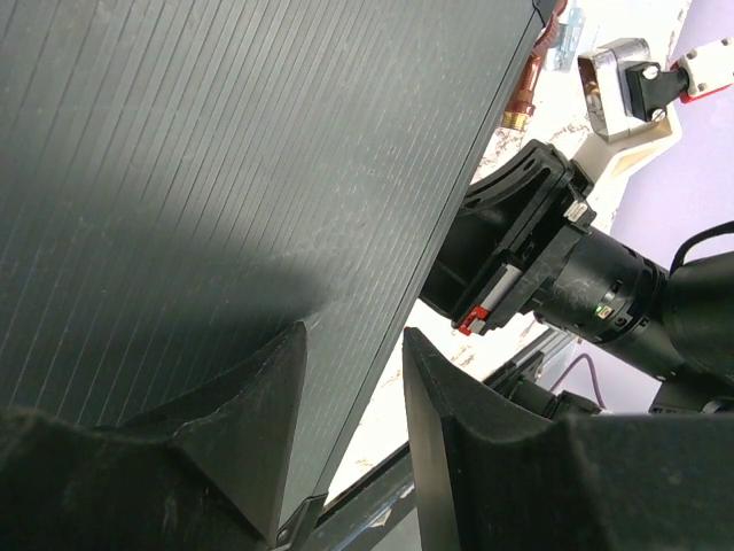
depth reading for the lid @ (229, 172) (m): 0.11
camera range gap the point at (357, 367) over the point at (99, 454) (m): 0.14
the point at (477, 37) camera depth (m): 0.16
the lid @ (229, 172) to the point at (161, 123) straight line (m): 0.02
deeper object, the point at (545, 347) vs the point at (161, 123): point at (545, 347)
